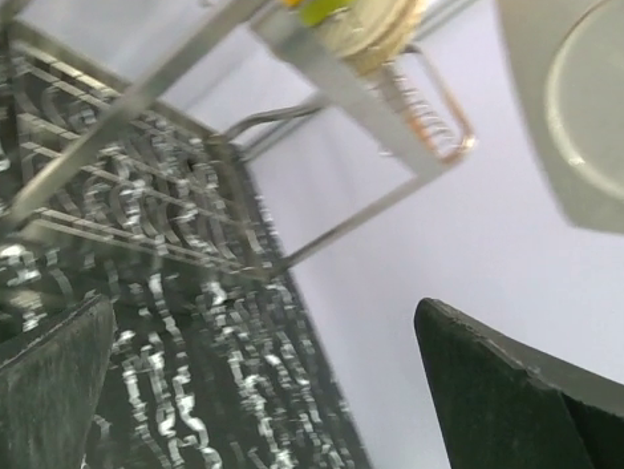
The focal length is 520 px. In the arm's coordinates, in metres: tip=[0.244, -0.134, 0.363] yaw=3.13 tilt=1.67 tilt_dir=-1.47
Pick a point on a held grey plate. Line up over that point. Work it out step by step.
Held grey plate: pixel (618, 76)
Where the gripper would land: left of the picture
Error right in the picture ≈ 0.169 m
Error up in the picture ≈ 0.230 m
Picture right, in the arm's axes = (cos(yaw), sin(yaw)) = (cos(3.13), sin(3.13)) = (-1.000, 0.012)
Picture up, in the arm's axes = (-sin(yaw), cos(yaw)) = (-0.012, -1.000)
Move = error right × picture right + error up × picture up = 0.169 × (-1.000, 0.012) + 0.230 × (-0.012, -1.000) = (-0.172, -0.228) m
Goal = tip + move = (0.244, -0.134) + (-0.172, -0.228) = (0.072, -0.362) m
Length of the move = √((-0.172)² + (-0.228)²) = 0.286 m
Lined up before moving (within 0.02 m)? 0.286 ≥ 0.02, so no
